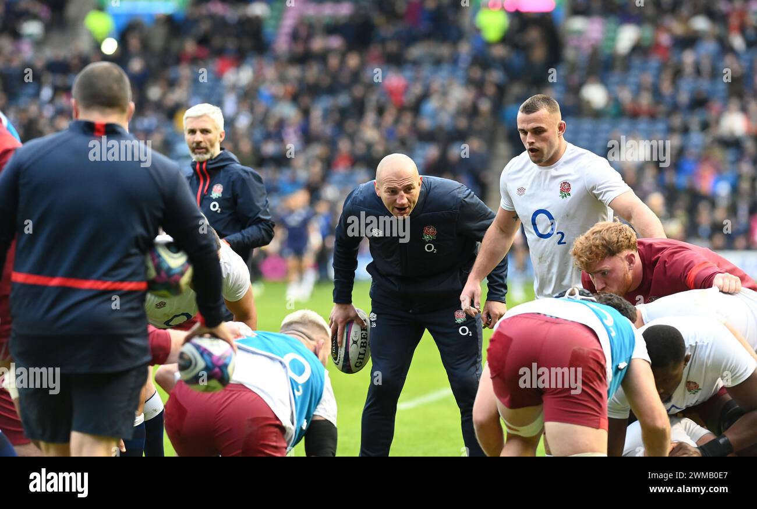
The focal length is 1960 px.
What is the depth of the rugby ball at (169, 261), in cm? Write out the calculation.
Edge pixels: (167, 234), (167, 297)
Actual size ≈ 27.7 cm
Size in the image = 297 − 234 = 63 px
Depth = focal length × actual size / size in the image = 1960 × 27.7 / 63 = 861.8 cm
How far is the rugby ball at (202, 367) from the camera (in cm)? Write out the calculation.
Edge pixels: (177, 363), (234, 363)
Actual size ≈ 26.0 cm
Size in the image = 234 − 177 = 57 px
Depth = focal length × actual size / size in the image = 1960 × 26.0 / 57 = 894.0 cm
